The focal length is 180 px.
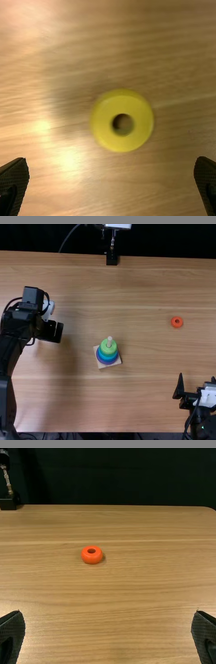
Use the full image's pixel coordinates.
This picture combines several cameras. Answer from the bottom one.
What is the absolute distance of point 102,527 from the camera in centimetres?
47.4

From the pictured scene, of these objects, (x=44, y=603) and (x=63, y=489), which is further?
(x=63, y=489)

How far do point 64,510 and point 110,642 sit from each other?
43.3 centimetres

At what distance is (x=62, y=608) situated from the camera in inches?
10.38

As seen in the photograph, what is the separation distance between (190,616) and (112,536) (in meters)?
0.25

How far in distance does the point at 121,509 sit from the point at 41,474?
1.098 feet

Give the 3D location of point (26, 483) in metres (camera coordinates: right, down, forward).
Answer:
(-0.308, -0.276, 0.656)

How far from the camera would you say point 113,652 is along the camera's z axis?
0.713ft

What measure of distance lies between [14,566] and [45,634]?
0.538 ft

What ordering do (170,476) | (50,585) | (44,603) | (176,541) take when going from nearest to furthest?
(44,603), (50,585), (176,541), (170,476)

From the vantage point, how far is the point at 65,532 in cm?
44.3

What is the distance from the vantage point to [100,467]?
647 mm

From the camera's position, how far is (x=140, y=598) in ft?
0.94

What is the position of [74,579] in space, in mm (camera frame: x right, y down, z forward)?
(-59, 42, 314)

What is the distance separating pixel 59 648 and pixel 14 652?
149 mm

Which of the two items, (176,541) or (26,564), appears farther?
(176,541)

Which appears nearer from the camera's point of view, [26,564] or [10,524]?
[26,564]

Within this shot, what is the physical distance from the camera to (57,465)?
63.3cm

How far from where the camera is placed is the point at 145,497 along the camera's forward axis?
0.73 meters

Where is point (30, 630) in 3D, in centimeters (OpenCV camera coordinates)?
(-10.4, 10.1, 23.3)

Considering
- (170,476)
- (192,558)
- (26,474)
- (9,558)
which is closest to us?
(9,558)

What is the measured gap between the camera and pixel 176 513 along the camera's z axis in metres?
0.58

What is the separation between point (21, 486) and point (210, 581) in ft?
2.28
